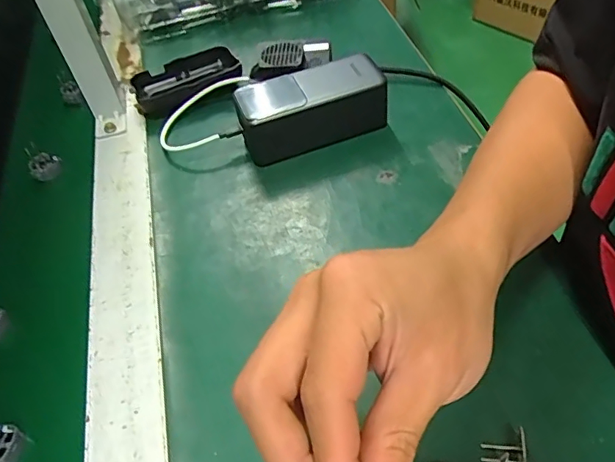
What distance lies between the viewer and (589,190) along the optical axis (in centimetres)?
29.4

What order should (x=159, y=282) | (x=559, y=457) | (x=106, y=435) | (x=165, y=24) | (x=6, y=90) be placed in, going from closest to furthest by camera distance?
(x=559, y=457), (x=106, y=435), (x=159, y=282), (x=165, y=24), (x=6, y=90)

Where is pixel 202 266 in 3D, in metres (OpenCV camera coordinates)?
(-0.081, 0.028, 0.397)

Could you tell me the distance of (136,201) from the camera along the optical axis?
0.45 m

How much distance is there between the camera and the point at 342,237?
396 mm

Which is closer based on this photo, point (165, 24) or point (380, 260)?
point (380, 260)

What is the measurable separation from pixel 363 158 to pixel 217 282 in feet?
0.56

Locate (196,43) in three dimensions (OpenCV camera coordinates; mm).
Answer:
(-135, -228, 629)

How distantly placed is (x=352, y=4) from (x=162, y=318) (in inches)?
17.98

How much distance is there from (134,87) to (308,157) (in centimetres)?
18.8

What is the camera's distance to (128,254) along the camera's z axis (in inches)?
16.01

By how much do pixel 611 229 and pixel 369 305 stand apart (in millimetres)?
185

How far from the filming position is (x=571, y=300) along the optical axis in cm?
34.1

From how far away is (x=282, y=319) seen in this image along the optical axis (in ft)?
0.63

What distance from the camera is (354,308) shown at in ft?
0.57

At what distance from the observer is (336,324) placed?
0.566ft

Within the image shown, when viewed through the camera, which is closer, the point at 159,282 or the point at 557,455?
the point at 557,455

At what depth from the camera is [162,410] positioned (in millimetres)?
325

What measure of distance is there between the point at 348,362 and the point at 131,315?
0.25 m

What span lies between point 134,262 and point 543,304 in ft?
0.98

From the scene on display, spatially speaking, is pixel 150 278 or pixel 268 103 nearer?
pixel 150 278

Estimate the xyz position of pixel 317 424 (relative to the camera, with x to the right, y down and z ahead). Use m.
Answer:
(0.003, 0.062, 0.164)

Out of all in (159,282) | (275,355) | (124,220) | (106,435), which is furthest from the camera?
(124,220)
